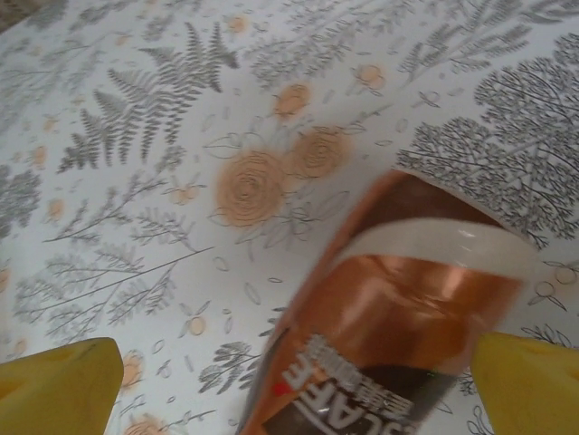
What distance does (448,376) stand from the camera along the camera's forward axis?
8.8 cm

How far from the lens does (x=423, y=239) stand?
0.087 metres

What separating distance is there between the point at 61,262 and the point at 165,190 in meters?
0.088

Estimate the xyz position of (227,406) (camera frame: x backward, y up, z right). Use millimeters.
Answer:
(-164, -89, -30)

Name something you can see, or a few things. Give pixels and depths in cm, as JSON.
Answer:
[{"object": "brown-orange bottle", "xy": [389, 335], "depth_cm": 8.5}]

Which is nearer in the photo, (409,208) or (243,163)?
(409,208)

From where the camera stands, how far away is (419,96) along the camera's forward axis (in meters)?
0.175

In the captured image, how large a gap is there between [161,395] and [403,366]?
0.142 metres

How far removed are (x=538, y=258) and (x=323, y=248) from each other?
0.088 meters

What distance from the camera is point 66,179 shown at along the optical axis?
0.831 ft

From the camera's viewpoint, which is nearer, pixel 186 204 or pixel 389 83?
pixel 389 83

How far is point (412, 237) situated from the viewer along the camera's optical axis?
8.8 cm

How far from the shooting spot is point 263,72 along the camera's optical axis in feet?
0.710

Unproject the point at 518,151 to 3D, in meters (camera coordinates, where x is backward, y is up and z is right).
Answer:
(-0.152, 0.028, 0.098)

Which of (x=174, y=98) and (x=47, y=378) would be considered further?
(x=174, y=98)

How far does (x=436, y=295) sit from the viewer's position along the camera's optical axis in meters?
0.084

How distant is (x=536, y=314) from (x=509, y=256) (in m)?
0.068

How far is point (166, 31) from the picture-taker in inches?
10.34
